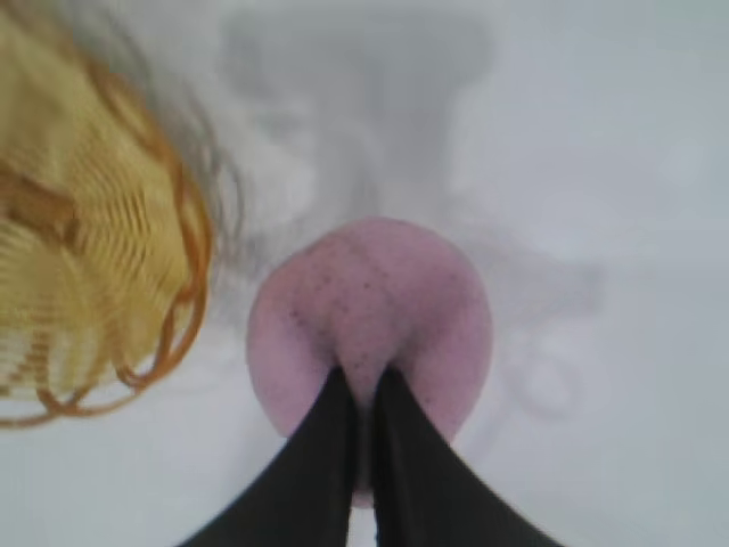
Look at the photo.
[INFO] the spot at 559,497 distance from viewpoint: 9.2in
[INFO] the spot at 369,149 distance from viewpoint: 7.5in
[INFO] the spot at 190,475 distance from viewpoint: 8.9in
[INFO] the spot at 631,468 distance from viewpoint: 9.1in
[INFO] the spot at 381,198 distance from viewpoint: 7.7in
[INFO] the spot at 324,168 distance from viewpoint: 7.6in
